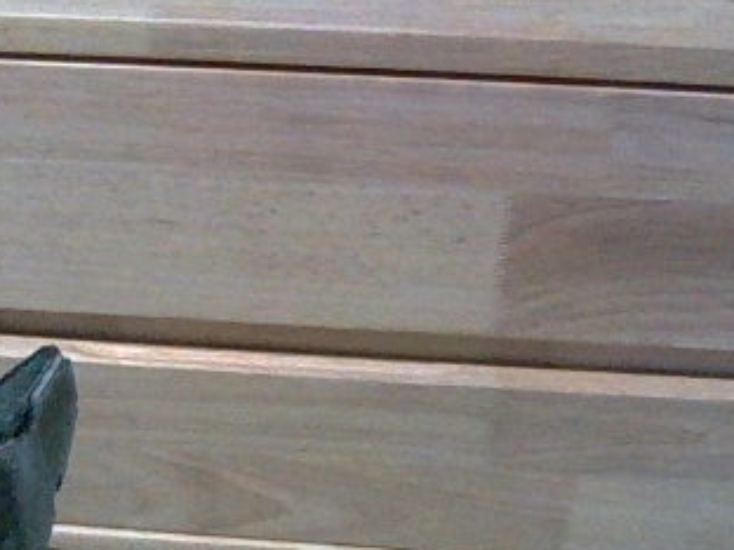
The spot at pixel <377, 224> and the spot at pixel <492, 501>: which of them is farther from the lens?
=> The spot at pixel <492, 501>
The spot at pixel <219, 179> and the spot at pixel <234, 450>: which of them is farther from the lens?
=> The spot at pixel <234, 450>
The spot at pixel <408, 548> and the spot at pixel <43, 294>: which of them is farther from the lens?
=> The spot at pixel <408, 548>
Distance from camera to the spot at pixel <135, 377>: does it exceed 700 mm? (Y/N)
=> N
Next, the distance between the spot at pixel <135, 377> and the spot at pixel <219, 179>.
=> 127 mm
